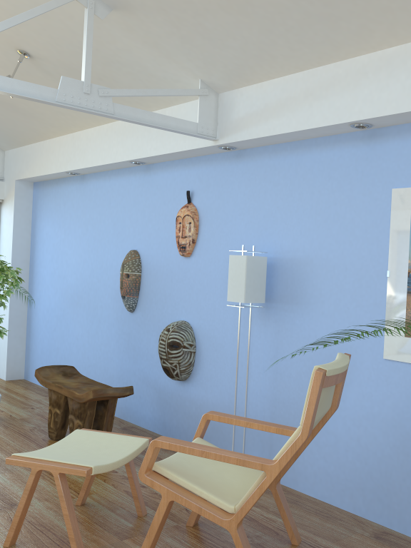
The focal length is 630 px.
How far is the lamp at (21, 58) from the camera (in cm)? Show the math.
Endpoints: (23, 50), (11, 78)
Real span ≈ 22.7 cm
Span in the image = sqrt((23 - 11)^2 + (78 - 50)^2) = 30 px
Distance = focal length * real span / span in the image = 630 * 22.7 / 30 = 476.7 cm
